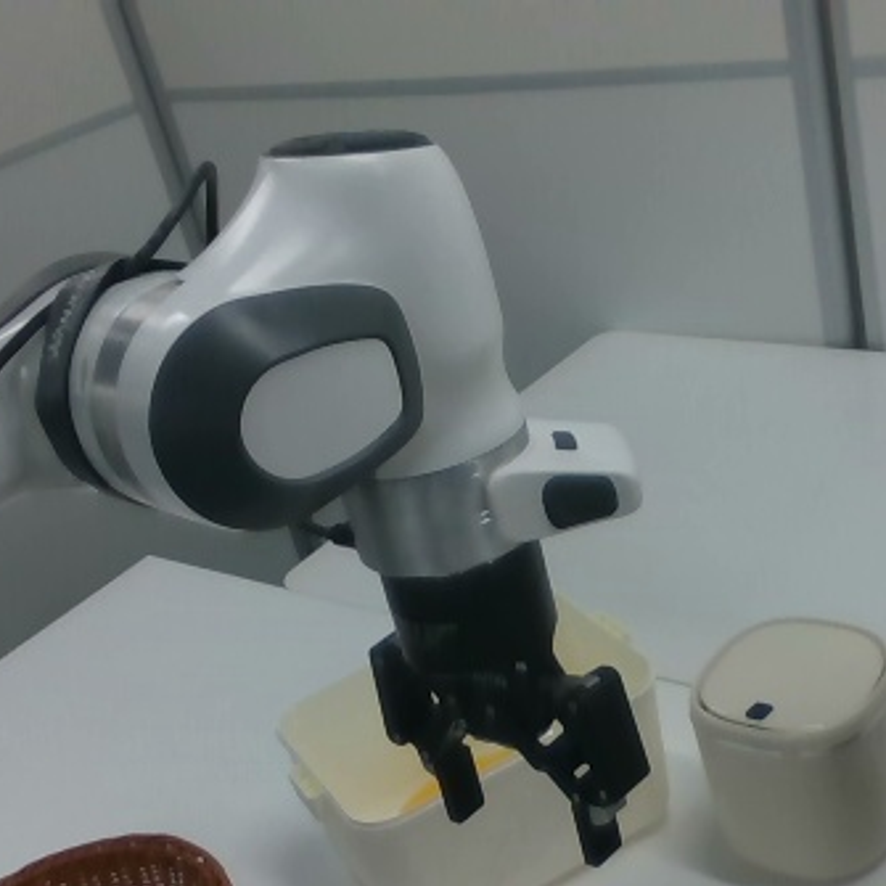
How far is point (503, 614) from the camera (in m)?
0.709
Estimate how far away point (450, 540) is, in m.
0.680
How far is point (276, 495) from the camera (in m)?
0.603
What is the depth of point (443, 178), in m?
0.634
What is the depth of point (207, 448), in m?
0.584
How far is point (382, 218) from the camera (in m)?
0.618
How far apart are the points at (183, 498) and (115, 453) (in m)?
0.038
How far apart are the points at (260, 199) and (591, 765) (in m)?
0.283
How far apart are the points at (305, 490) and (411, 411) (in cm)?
5.6
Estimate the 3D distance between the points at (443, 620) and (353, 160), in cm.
20.1
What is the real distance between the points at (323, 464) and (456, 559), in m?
0.097
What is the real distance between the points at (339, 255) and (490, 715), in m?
0.231
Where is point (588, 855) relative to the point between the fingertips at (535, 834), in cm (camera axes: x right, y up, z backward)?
2.6, -0.5, 3.9
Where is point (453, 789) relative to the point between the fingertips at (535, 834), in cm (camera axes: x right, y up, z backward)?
-4.2, 2.1, -1.3
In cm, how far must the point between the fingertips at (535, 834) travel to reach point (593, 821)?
5.8
